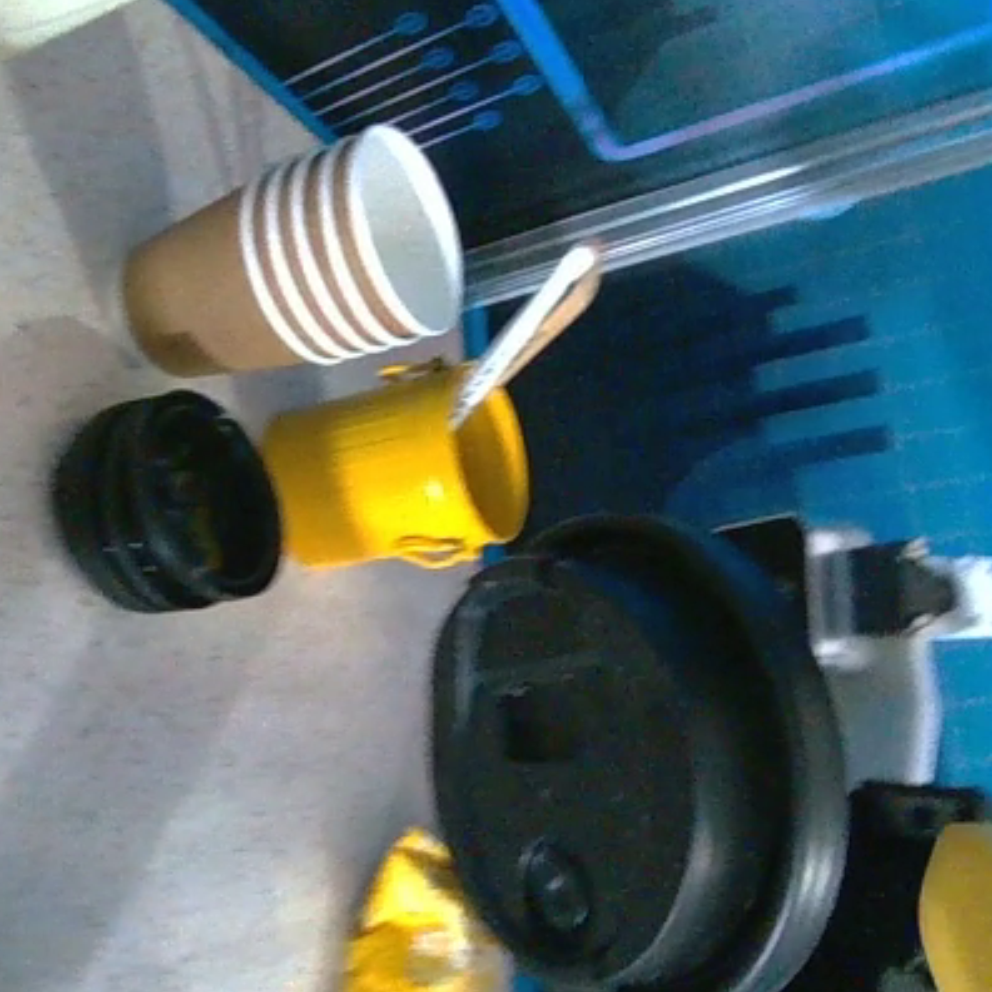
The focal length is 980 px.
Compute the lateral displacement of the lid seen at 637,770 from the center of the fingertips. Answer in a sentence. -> The lateral move that lines the hand up with the lid seen at 637,770 is 3.0 cm right.
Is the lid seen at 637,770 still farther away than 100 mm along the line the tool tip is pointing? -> no
